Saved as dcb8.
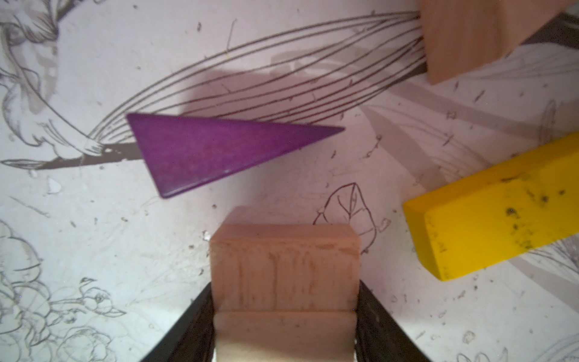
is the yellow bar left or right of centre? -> Right.
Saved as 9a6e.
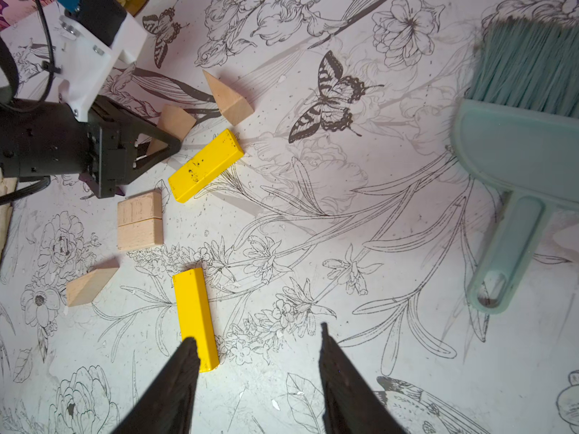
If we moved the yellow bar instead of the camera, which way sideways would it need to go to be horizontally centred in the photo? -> Right.
